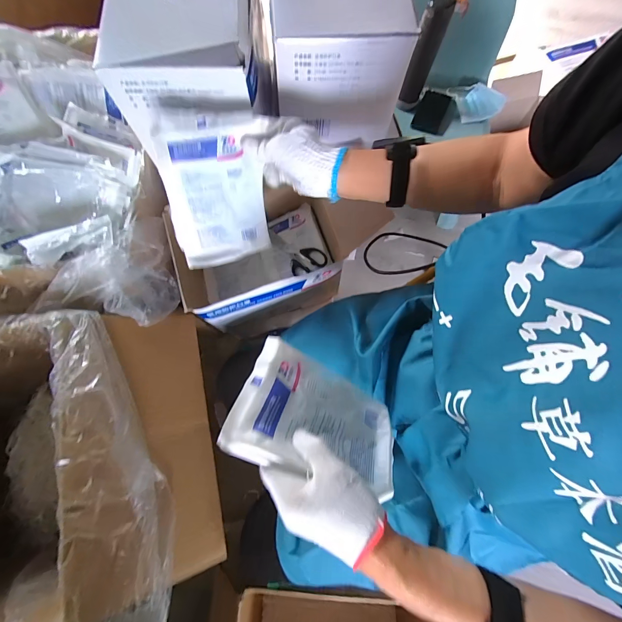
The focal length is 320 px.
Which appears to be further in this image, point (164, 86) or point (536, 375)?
point (164, 86)

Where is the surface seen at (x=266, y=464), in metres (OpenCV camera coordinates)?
(-0.042, 0.145, 0.299)

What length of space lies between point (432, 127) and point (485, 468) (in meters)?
0.942

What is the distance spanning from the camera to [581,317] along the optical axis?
0.186 metres

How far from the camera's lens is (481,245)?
23.4 cm

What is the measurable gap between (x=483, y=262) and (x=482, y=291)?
0.023m

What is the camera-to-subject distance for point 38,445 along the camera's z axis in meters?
0.685

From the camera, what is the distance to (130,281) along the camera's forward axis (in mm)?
504

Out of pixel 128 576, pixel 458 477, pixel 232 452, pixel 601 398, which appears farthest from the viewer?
pixel 128 576

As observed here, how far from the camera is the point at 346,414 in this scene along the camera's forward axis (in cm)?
36.9

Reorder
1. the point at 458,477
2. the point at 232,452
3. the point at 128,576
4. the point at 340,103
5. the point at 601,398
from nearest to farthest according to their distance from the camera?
the point at 601,398 < the point at 232,452 < the point at 458,477 < the point at 128,576 < the point at 340,103

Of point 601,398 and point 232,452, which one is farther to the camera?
point 232,452

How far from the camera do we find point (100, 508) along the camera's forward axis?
0.413 m

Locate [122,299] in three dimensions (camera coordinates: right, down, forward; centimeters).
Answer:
(-29.1, -1.8, 48.8)

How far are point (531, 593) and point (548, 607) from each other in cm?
1.2

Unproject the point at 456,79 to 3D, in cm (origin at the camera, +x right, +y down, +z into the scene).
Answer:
(44.0, -70.2, 96.2)

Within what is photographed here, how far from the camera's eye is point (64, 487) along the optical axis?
0.412m

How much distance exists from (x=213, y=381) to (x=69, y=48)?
0.807 m

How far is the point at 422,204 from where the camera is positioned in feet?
1.316

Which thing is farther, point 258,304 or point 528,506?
point 258,304

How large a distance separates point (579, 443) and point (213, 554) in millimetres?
498

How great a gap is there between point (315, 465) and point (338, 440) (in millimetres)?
64

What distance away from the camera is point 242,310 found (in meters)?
0.563
